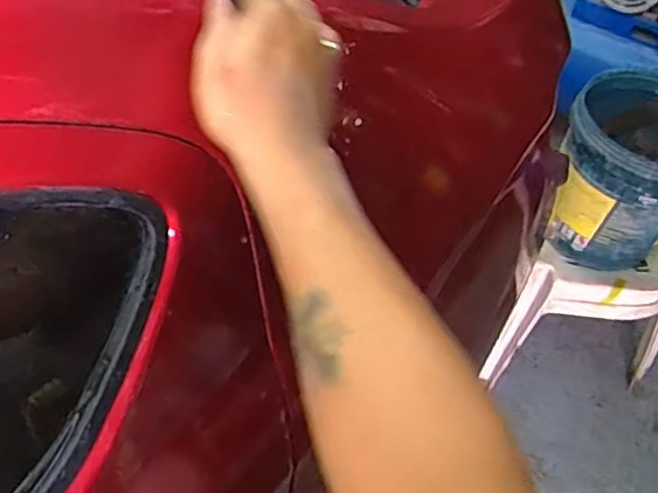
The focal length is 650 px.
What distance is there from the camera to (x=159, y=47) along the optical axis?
0.399 metres

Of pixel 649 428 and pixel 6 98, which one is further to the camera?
pixel 649 428

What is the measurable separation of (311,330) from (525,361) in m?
1.574

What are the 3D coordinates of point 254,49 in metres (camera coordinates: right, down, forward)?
(-0.045, -0.118, 0.388)

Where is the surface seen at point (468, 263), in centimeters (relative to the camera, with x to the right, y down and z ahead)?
(23.4, 2.8, 110.2)

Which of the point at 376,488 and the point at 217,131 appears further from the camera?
the point at 217,131

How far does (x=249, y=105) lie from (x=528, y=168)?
2.510 feet

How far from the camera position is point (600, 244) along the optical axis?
141.5 centimetres

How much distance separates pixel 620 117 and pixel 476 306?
574mm

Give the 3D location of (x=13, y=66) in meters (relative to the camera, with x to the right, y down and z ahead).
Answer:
(-0.164, -0.094, 0.332)

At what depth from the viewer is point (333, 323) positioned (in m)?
0.346

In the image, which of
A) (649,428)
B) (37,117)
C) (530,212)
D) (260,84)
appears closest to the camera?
(37,117)

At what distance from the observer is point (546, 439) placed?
1.723 m

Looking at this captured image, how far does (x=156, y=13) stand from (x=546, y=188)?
31.24 inches

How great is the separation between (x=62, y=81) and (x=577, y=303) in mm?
1327

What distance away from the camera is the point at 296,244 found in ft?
1.206

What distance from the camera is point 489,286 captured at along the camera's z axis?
1078 millimetres

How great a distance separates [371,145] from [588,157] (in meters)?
0.423

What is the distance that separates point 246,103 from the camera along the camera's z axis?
388mm

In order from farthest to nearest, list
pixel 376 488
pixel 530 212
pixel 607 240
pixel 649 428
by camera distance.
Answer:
pixel 649 428, pixel 607 240, pixel 530 212, pixel 376 488

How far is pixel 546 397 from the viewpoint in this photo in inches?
69.37

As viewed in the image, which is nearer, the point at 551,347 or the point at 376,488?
the point at 376,488

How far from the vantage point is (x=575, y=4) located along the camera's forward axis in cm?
215.9
